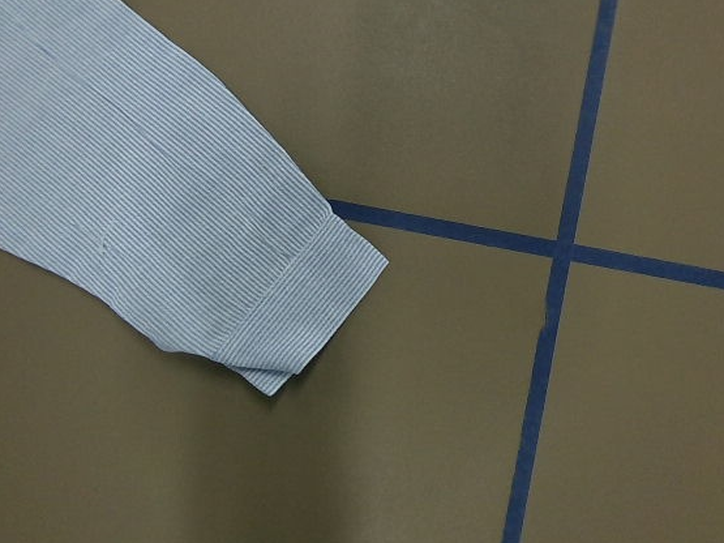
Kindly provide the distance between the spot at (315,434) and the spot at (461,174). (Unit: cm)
About 17.1 centimetres, straight-line.
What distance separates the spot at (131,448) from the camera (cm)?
I'd say 34.8 centimetres.
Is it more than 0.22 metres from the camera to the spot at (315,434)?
yep
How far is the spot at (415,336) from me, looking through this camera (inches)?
13.6 inches, roughly.
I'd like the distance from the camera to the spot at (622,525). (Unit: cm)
Looks like 34.1 centimetres.
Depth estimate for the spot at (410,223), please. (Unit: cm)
The depth is 34.7 centimetres.
